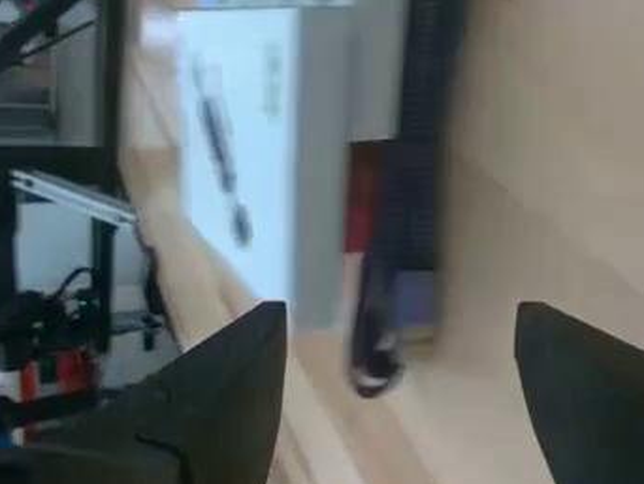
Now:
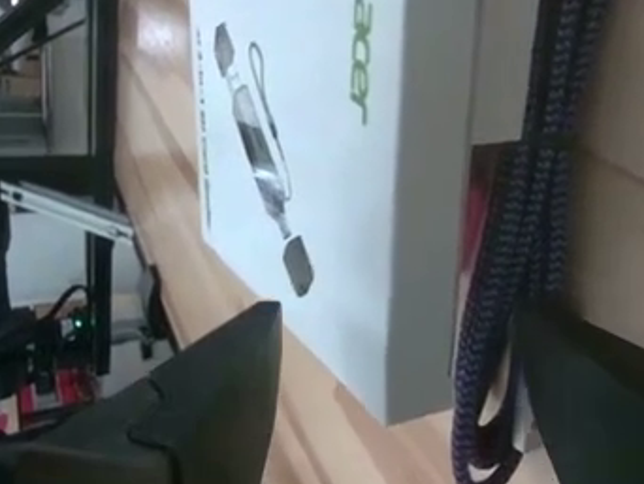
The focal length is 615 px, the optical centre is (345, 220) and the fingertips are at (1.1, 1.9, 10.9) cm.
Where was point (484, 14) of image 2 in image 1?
[356, 56]
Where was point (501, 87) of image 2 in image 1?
[372, 104]
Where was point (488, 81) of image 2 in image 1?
[362, 100]
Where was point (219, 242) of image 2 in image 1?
[194, 212]
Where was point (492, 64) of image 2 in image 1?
[364, 89]
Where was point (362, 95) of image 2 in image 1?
[276, 108]
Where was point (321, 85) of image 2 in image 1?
[254, 98]
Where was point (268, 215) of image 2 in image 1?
[222, 192]
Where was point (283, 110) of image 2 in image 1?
[235, 114]
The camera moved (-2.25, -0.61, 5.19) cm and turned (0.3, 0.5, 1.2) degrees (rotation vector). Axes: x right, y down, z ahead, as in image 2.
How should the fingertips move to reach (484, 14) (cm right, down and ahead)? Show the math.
Match in image 1: (356, 56)
Lens distortion: small
With the camera's turn undone = (356, 56) rotated by (-0.3, -0.5, -1.2) degrees = (347, 59)
Parallax in x = 347 − 484 = -137 px
Pixels from centre = 347 − 345 = 2 px
Depth = (focal length × move right − pixels from centre × move ahead) ÷ parallax = (615 × (-2.25) − 2 × 5.19) ÷ (-137) = (-1383.75 − 10.38) ÷ (-137) = -1394.13 ÷ (-137) = 10.2 cm
Right of the camera = (x − centre x) × depth ÷ focal length = (484 − 345) × 10.2 ÷ 615 = 2.3 cm
Down from the camera = (y − centre y) × depth ÷ focal length = (14 − 220) × 10.2 ÷ 615 = -3.4 cm
From the fingertips = (right, down, depth) − fingertips = (2.3, -3.4, 10.2) − (1.1, 1.9, 10.9) = (1.2, -5.3, -0.7) cm
If I closed now, would that point be between the fingertips? no
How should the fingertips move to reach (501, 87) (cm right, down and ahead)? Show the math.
Match in image 1: (372, 104)
Lens distortion: small
With the camera's turn undone = (372, 104) rotated by (-0.3, -0.5, -1.2) degrees = (364, 107)
Parallax in x = 364 − 501 = -137 px
Pixels from centre = 364 − 345 = 19 px
Depth = (focal length × move right − pixels from centre × move ahead) ÷ parallax = (615 × (-2.25) − 19 × 5.19) ÷ (-137) = (-1383.75 − 98.61) ÷ (-137) = -1482.36 ÷ (-137) = 10.8 cm
Right of the camera = (x − centre x) × depth ÷ focal length = (501 − 345) × 10.8 ÷ 615 = 2.7 cm
Down from the camera = (y − centre y) × depth ÷ focal length = (87 − 220) × 10.8 ÷ 615 = -2.3 cm
From the fingertips = (right, down, depth) − fingertips = (2.7, -2.3, 10.8) − (1.1, 1.9, 10.9) = (1.6, -4.2, -0.1) cm
If I closed now, would that point be between the fingertips? no
